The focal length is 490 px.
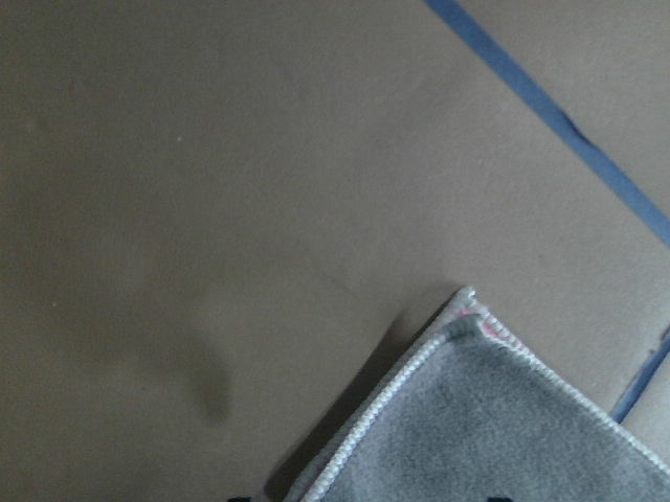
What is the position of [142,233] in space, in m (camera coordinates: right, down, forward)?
(-0.068, -0.007, 0.172)

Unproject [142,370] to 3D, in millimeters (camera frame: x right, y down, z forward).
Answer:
(-69, 42, 175)

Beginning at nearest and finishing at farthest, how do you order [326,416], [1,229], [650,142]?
[1,229] → [326,416] → [650,142]

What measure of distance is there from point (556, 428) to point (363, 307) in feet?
0.34

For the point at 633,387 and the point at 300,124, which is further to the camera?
the point at 633,387

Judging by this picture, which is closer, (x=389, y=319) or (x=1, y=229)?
(x=1, y=229)

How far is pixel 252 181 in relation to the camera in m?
0.18

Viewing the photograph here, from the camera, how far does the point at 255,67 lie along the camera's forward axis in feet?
0.59

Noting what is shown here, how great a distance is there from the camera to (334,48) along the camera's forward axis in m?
0.18

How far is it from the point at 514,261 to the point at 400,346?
0.06m

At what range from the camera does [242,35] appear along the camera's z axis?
0.580 feet

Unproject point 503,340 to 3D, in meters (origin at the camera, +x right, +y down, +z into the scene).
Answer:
(0.071, 0.037, 0.206)

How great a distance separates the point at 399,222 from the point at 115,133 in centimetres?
10.9

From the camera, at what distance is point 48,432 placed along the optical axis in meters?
0.17

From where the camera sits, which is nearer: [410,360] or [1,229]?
[1,229]

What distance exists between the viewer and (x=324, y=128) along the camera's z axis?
186 mm

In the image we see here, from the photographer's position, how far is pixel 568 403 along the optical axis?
0.21 meters

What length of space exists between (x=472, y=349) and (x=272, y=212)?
0.10m

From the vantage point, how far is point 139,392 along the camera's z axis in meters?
0.17

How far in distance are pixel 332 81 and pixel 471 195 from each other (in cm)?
7.3

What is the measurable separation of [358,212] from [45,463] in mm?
144

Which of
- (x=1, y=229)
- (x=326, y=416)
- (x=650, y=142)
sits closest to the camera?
(x=1, y=229)

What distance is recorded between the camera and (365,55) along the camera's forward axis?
18.8cm
